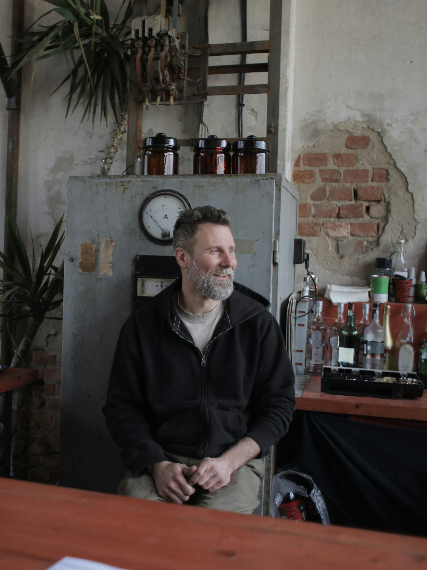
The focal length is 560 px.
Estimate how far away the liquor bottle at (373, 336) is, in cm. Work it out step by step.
Endpoints: (375, 303), (372, 368)
Real size ≈ 30.0 cm
Apparent size = √((375 - 372)² + (368 - 303)²) = 65 px
Distance from the camera = focal length · real size / apparent size = 560 · 30.0 / 65 = 258.5 cm
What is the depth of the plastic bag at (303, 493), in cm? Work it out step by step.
Endpoints: (269, 506), (326, 506)
Real size ≈ 23.0 cm
Apparent size = 326 - 269 = 57 px
Distance from the camera = focal length · real size / apparent size = 560 · 23.0 / 57 = 226.0 cm
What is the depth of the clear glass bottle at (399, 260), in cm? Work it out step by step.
Endpoints: (400, 239), (402, 275)
Real size ≈ 18.3 cm
Apparent size = √((402 - 400)² + (275 - 239)²) = 36 px
Distance from the camera = focal length · real size / apparent size = 560 · 18.3 / 36 = 284.7 cm
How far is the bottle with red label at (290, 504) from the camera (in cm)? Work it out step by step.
Endpoints: (292, 492), (292, 519)
Real size ≈ 10.7 cm
Apparent size = 519 - 492 = 27 px
Distance from the camera = focal length · real size / apparent size = 560 · 10.7 / 27 = 221.9 cm
